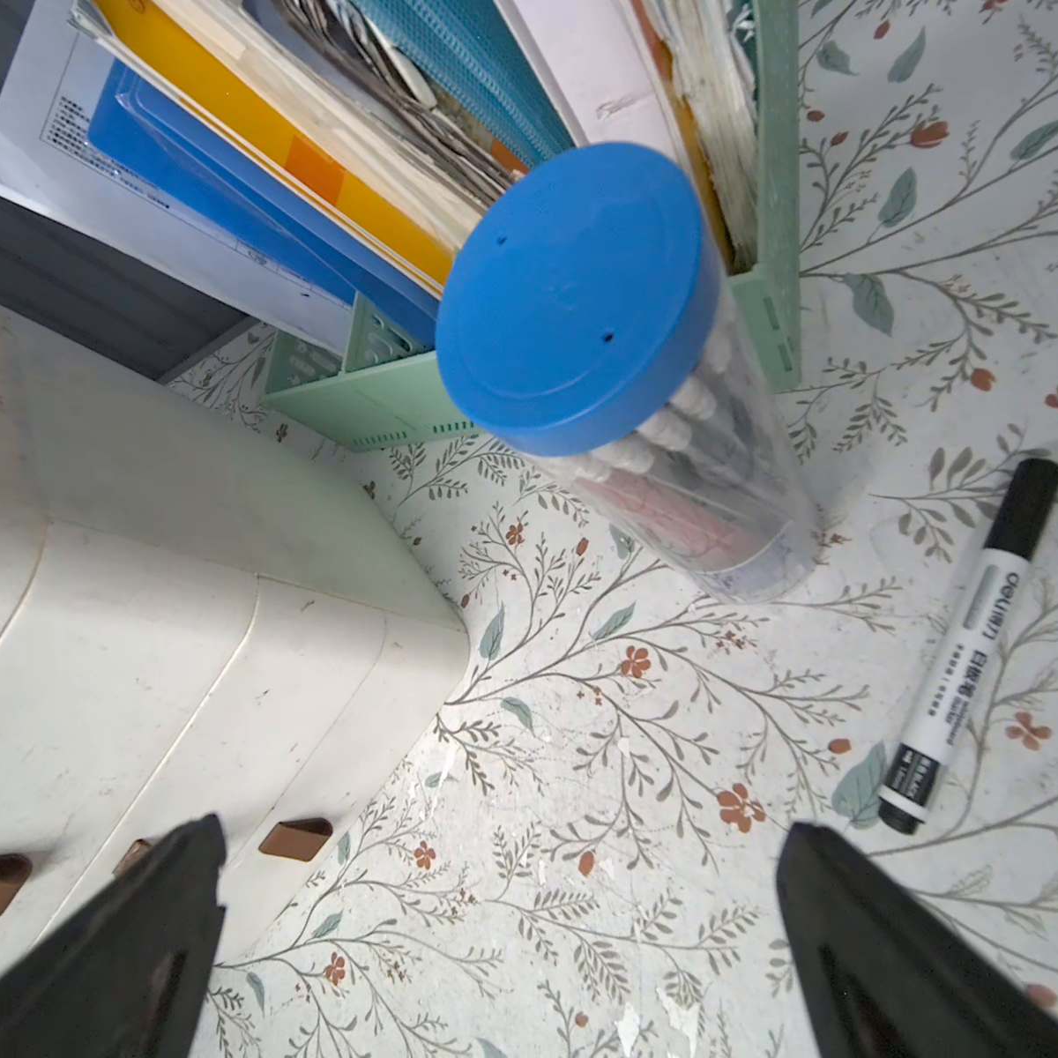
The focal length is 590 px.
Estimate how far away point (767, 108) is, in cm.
26.2
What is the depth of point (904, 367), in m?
0.279
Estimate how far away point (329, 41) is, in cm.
23.2
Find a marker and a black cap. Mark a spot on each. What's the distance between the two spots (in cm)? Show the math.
Marker: at (966, 651), depth ≈ 22.3 cm
Black cap: at (1037, 479), depth ≈ 22.9 cm
Gap in the image plane ≈ 6.9 cm
Depth gap = 22.9 − 22.3 = 0.6 cm
Straight-line distance = √(gap in the image plane² + depth gap²) = √(6.9² + 0.6²) = 6.9 cm
